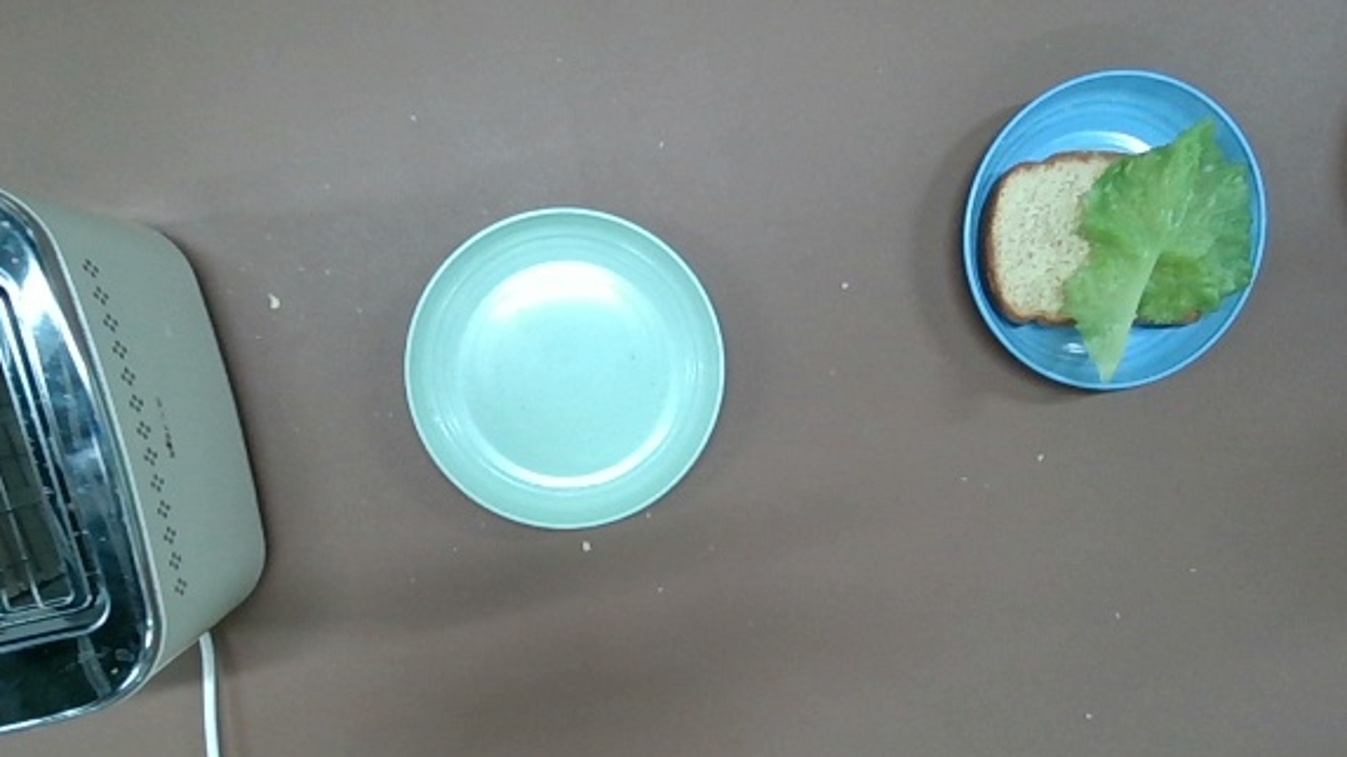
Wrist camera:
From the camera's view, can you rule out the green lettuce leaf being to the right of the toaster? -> no
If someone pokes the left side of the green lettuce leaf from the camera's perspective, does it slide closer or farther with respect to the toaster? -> farther
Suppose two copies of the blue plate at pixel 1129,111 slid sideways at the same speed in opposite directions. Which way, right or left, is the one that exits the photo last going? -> left
